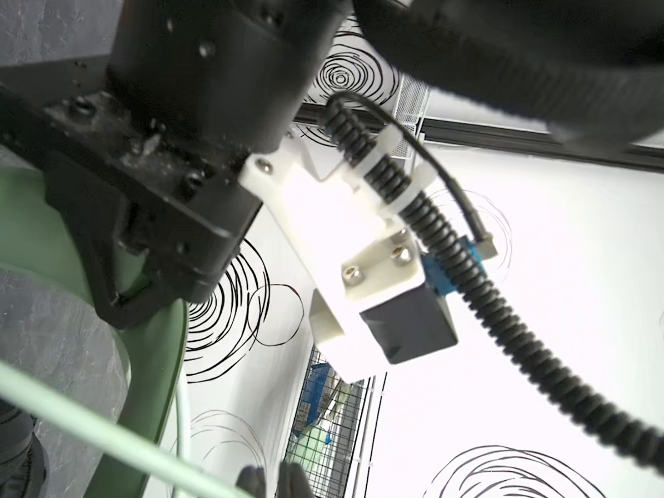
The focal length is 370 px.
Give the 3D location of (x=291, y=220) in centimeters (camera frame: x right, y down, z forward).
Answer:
(-1.3, -0.8, 11.4)

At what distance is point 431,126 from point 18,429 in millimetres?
813

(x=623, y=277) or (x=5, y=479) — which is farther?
(x=623, y=277)

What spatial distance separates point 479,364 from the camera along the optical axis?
2.318ft

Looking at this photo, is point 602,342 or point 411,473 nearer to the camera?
point 411,473

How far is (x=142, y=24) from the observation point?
0.089 metres

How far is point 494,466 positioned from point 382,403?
0.643ft

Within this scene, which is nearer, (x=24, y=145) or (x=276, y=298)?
(x=24, y=145)

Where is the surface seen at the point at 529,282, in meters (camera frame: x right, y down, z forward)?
(0.355, 0.060, 0.760)

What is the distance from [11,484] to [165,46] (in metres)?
0.390

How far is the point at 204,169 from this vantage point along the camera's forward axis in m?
0.101

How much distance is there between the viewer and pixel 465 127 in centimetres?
82.3

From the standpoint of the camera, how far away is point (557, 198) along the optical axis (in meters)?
0.815

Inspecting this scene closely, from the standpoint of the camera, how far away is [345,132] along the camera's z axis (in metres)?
0.116

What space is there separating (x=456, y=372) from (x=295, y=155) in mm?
667

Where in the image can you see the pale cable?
[38, 404]

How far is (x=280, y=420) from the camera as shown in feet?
2.216

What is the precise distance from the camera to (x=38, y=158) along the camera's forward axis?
0.078 metres
